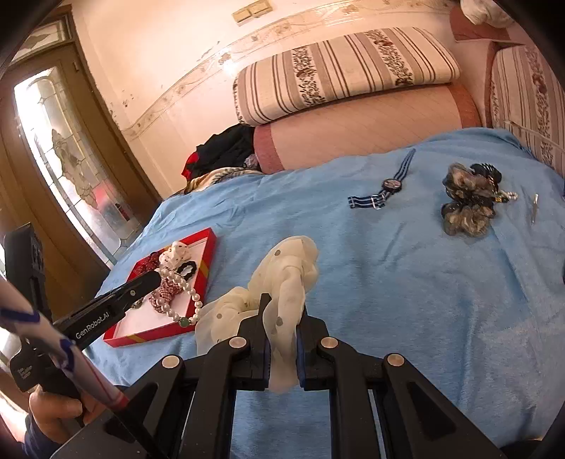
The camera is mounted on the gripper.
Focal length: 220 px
Are the camera and the cream dotted scrunchie @ (286, 282) separated by more than 0.06m?
Yes
Distance of the red tray @ (207, 261) from the lens?
The distance from the camera to the red tray @ (207, 261) comes out to 0.412m.
What's the z-distance of pixel (281, 197) from the camera?
The estimated depth of pixel (281, 197) from the camera is 0.512m.
